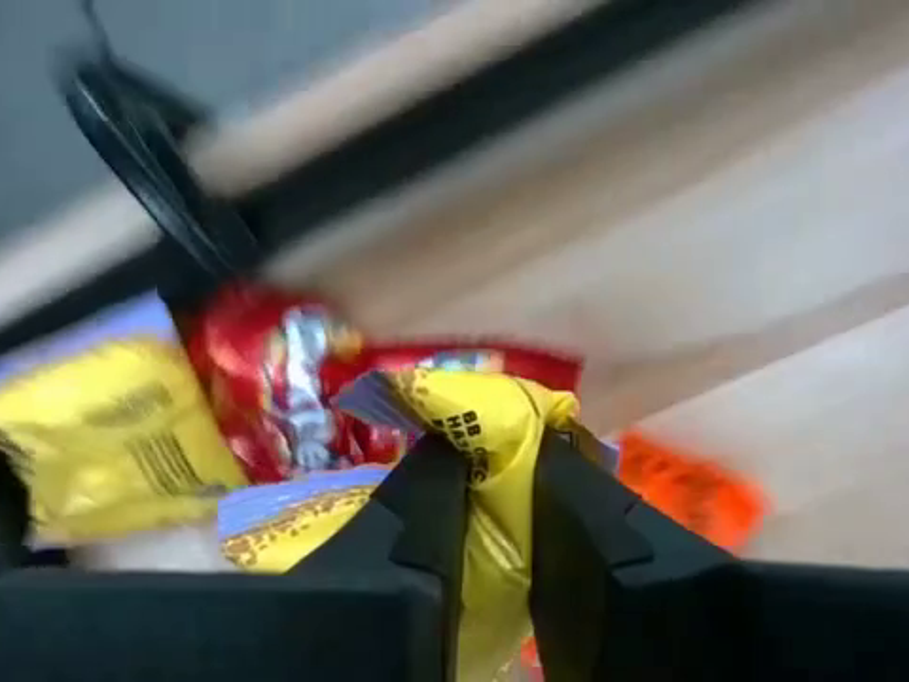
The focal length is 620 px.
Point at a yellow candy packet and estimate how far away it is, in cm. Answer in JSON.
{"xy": [86, 404], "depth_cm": 17.7}
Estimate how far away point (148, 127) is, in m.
0.165
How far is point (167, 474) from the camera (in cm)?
18.8
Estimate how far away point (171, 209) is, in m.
0.165
